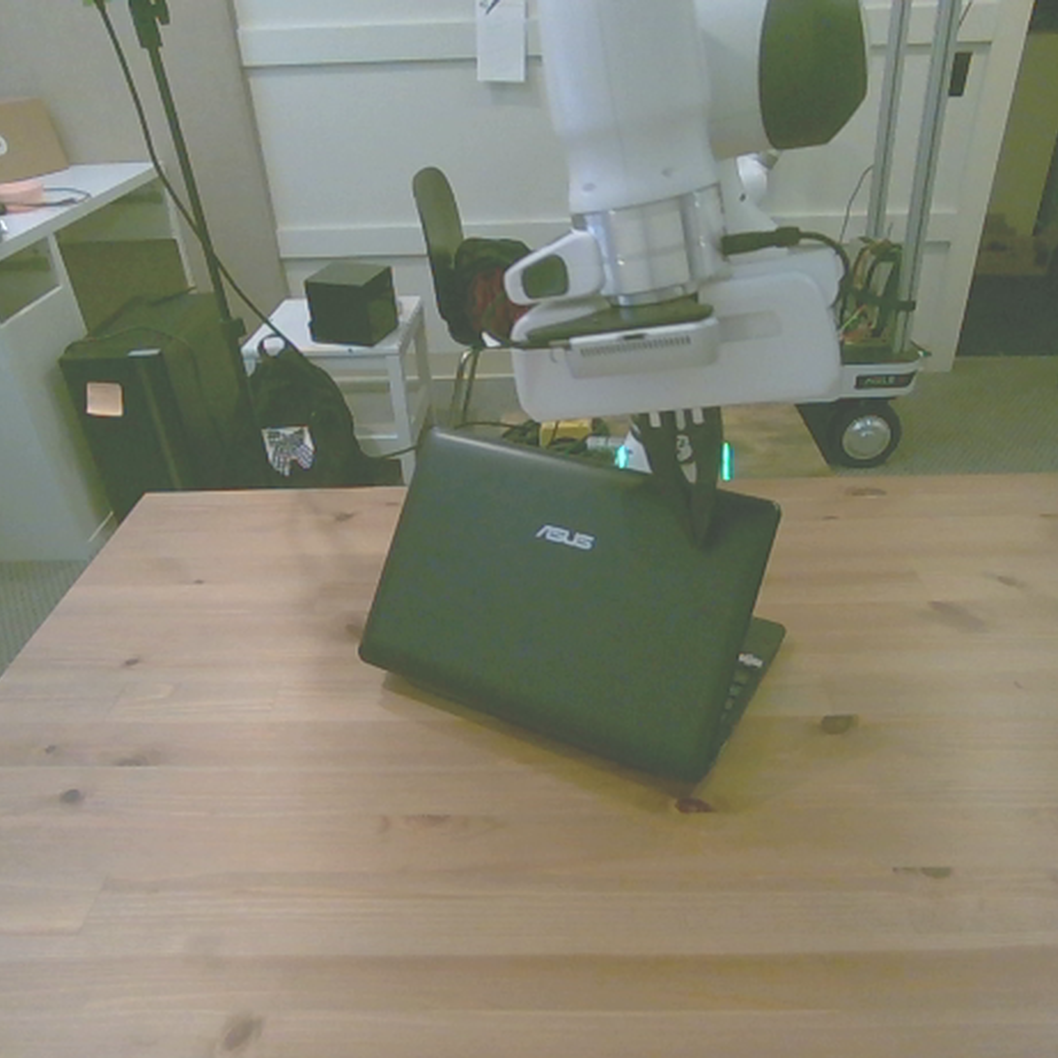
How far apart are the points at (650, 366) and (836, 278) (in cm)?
11.3
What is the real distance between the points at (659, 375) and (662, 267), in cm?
7.1
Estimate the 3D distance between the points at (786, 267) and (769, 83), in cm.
10.9
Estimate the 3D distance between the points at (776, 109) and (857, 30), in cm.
5.4
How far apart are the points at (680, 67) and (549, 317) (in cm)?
14.8
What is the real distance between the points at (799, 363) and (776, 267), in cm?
5.5
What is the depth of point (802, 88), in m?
0.495
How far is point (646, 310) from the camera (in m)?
0.504
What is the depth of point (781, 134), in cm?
52.6
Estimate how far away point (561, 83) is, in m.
0.458
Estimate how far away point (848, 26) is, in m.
0.484
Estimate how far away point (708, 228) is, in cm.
48.1
